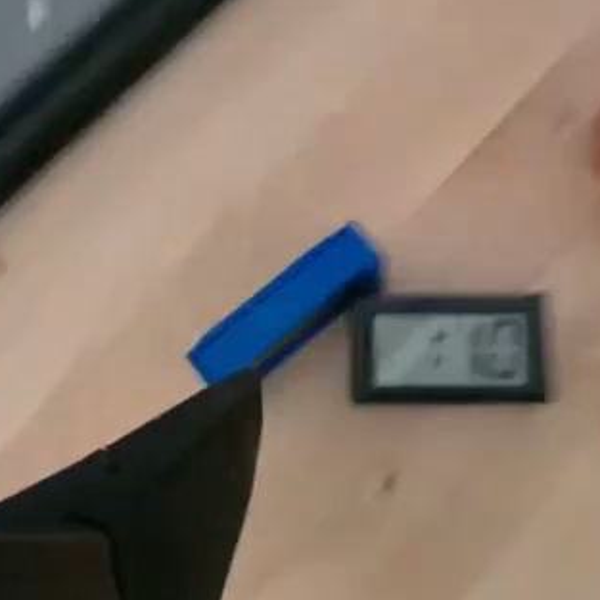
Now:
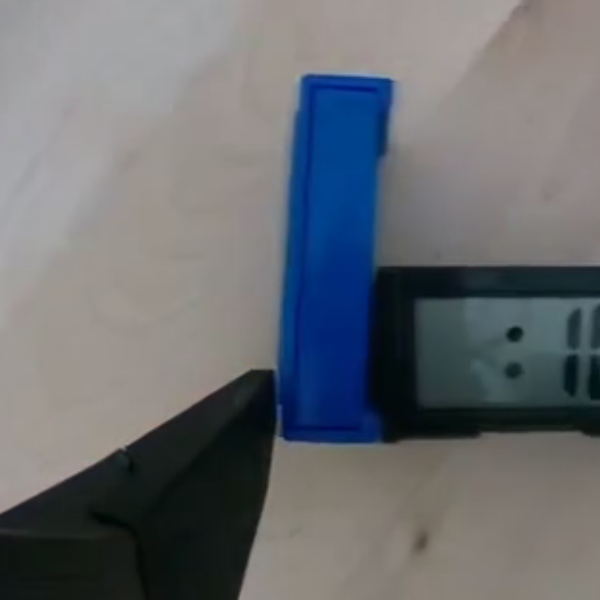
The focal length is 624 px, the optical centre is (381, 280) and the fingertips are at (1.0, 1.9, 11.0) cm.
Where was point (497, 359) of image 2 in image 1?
[427, 353]
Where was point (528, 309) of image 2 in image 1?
[448, 321]
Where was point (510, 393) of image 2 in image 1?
[436, 376]
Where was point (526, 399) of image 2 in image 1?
[447, 380]
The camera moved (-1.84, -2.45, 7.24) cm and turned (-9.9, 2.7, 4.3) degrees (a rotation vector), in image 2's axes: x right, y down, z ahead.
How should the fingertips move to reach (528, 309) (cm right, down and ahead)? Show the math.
Same point in image 1: (448, 321)
Lens distortion: small
With the camera's turn undone = (448, 321) rotated by (9.9, -2.7, -4.3) degrees = (417, 209)
Disparity in x = 417 − 528 = -111 px
Pixels from centre = 417 − 381 = 36 px
Depth = (focal length × move right − pixels from centre × move ahead) ÷ disparity = (624 × (-1.84) − 36 × 7.24) ÷ (-111) = (-1148.16 − 260.64) ÷ (-111) = -1408.8 ÷ (-111) = 12.7 cm
Right of the camera = (x − centre x) × depth ÷ focal length = (528 − 381) × 12.7 ÷ 624 = 3.0 cm
Down from the camera = (y − centre y) × depth ÷ focal length = (309 − 280) × 12.7 ÷ 624 = 0.6 cm
Offset = (right, down, depth) − fingertips = (3.0, 0.6, 12.7) − (1.0, 1.9, 11.0) = (2.0, -1.3, 1.7) cm
Between the fingers? no
